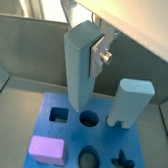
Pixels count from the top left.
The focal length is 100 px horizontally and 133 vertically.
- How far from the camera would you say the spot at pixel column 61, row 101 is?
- around 26.0 centimetres
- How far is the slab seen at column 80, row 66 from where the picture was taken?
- around 12.3 centimetres
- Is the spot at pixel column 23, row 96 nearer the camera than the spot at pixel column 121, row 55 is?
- no
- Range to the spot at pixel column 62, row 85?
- around 34.3 centimetres
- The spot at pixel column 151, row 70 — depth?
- around 27.0 centimetres
